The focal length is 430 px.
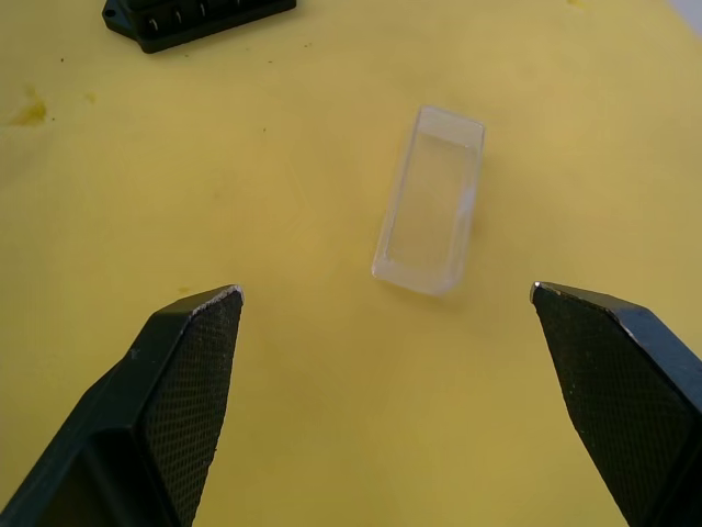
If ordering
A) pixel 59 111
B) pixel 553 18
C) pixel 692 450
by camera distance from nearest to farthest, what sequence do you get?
pixel 692 450, pixel 59 111, pixel 553 18

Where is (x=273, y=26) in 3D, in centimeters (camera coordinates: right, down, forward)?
(-4.7, -13.8, 24.6)

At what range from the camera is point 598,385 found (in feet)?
0.252

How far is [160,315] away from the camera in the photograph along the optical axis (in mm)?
75

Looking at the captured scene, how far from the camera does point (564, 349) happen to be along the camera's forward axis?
90 millimetres

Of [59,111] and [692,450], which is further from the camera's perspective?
[59,111]

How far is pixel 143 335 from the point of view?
70mm

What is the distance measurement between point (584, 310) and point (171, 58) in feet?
0.782

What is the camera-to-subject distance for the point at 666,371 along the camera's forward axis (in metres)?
0.062

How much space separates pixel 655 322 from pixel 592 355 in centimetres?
1.2

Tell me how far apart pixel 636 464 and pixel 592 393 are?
0.55 inches

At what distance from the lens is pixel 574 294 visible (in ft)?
0.288

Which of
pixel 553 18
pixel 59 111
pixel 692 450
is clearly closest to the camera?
pixel 692 450

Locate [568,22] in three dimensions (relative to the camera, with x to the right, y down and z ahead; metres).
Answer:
(0.158, -0.176, 0.306)

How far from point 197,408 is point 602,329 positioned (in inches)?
2.87

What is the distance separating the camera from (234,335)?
101 millimetres

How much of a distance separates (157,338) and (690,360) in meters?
0.084

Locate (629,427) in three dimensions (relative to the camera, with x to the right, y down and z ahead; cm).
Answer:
(4.5, 2.7, 6.9)

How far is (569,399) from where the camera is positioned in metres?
0.088

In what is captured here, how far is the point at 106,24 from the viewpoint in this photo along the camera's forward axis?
223mm

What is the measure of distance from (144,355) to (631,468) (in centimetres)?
8.1

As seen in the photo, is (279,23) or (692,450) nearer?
(692,450)

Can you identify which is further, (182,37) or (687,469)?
(182,37)
